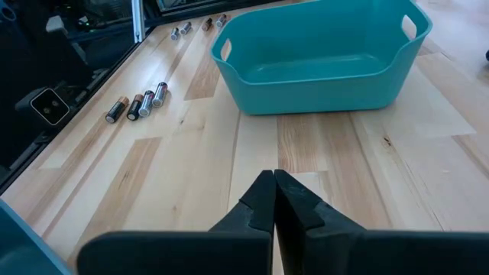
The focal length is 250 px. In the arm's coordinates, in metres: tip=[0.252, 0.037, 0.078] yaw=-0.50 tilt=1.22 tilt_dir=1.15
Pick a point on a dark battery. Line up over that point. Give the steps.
Dark battery: at (133, 113)
Where the gripper would land: (291, 265)
Gap right in the image ≈ -0.190 m
Gap up in the image ≈ 0.210 m
Image right, in the arm's axes = (cos(yaw), sin(yaw)) = (cos(-0.50), sin(-0.50)) = (0.878, -0.479)
Image up, in the arm's axes = (-sin(yaw), cos(yaw)) = (0.479, 0.878)
Move = gap right * image right + gap up * image up = -0.190 * (0.878, -0.479) + 0.210 * (0.479, 0.878) = (-0.066, 0.275) m
New position = tip + move = (0.252, 0.037) + (-0.066, 0.275) = (0.186, 0.312) m
Length of the move = sqrt((-0.066)^2 + 0.275^2) = 0.283 m
Lined up before moving (within 0.02 m)? 0.283 >= 0.02, so no
